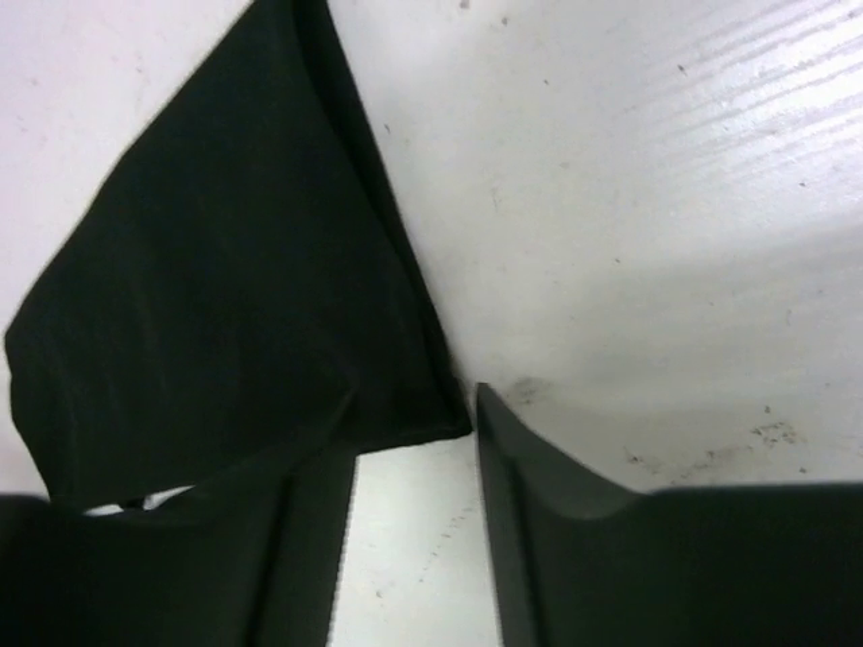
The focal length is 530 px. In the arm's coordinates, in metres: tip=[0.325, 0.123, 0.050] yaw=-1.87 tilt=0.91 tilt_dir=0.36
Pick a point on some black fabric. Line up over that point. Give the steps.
Black fabric: pixel (235, 289)
Where the gripper would land: (476, 372)
Gap right in the image ≈ -0.124 m
Gap up in the image ≈ 0.020 m
Image right, in the arm's axes = (cos(yaw), sin(yaw)) = (cos(-1.87), sin(-1.87)) = (-0.295, -0.956)
Image up, in the arm's axes = (-sin(yaw), cos(yaw)) = (0.956, -0.295)
Move = gap right · image right + gap up · image up = -0.124 · (-0.295, -0.956) + 0.020 · (0.956, -0.295) = (0.056, 0.113) m
Target = tip + move = (0.325, 0.123) + (0.056, 0.113) = (0.381, 0.236) m
Distance to move = √(0.056² + 0.113²) = 0.126 m
Lined up before moving (within 0.02 m)? 0.126 ≥ 0.02, so no
